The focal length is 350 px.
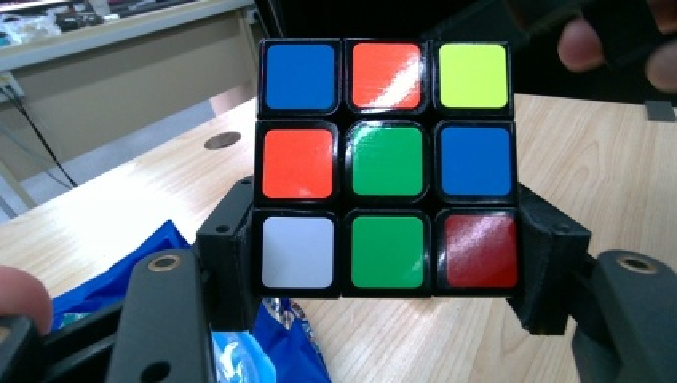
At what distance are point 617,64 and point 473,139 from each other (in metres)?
0.107

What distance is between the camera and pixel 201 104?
1.698 metres

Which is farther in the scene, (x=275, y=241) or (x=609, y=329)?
(x=275, y=241)

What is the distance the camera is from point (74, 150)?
52.12 inches

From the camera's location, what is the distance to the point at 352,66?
0.272 ft

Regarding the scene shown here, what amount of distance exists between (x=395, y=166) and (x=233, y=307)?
1.90 inches

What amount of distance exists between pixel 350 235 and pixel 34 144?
5.195 ft

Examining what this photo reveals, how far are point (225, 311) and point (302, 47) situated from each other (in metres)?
0.064

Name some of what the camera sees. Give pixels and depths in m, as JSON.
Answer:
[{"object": "scrambled six-colour plastic puzzle cube", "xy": [387, 168], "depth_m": 0.082}]

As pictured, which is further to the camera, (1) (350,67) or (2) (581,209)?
(2) (581,209)

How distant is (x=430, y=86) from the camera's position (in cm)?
8.2

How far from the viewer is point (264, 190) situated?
0.082 metres

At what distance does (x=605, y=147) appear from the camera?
315mm

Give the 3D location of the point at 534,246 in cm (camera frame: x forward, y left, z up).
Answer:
(7.5, -4.3, -1.2)

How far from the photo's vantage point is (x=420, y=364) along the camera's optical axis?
18.2 centimetres

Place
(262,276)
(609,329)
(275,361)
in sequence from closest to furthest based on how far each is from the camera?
(609,329), (262,276), (275,361)

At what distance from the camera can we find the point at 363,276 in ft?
0.260

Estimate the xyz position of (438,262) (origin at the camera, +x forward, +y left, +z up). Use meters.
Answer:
(0.079, -0.023, -0.016)
